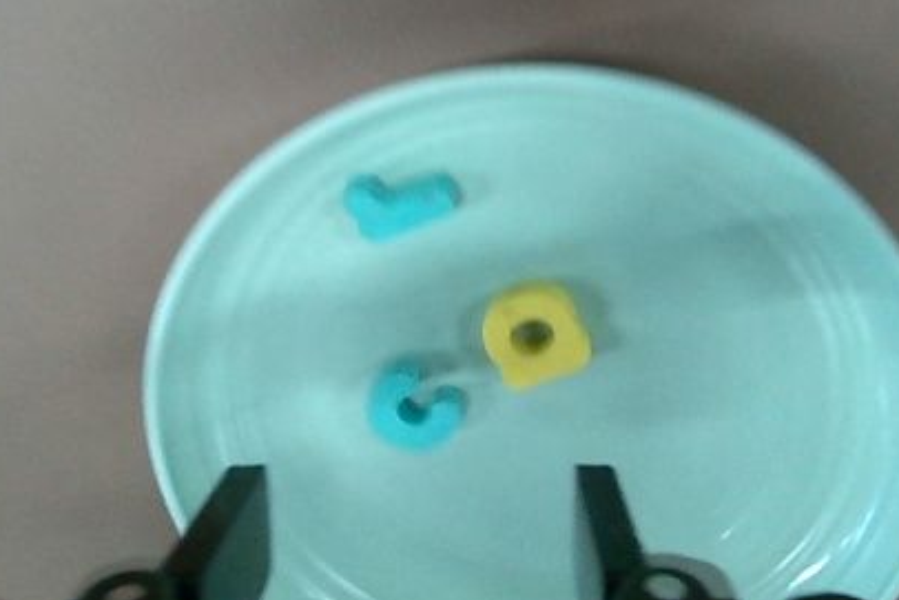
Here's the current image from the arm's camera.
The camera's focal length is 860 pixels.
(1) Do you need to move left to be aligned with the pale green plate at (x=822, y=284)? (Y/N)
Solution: N.
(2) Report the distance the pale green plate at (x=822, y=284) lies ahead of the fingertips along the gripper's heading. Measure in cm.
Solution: 3.9 centimetres.
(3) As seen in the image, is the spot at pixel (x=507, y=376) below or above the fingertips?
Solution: Above.
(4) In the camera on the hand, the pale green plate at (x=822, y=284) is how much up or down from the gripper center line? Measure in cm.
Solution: 3.5 centimetres up.
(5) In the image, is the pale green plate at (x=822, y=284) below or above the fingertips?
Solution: Above.
